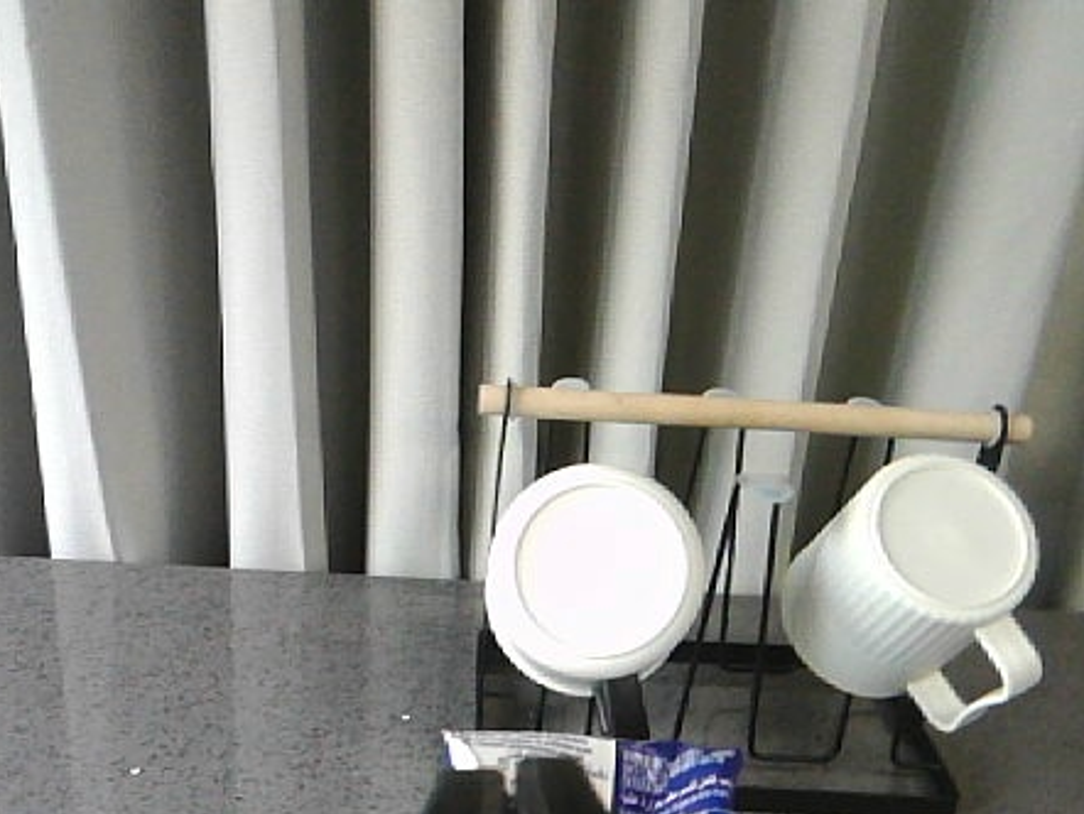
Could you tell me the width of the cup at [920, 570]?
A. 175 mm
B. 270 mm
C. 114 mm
C. 114 mm

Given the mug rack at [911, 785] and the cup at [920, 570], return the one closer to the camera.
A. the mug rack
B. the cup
B. the cup

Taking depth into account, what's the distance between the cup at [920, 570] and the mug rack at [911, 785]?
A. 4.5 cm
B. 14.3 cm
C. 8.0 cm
B. 14.3 cm

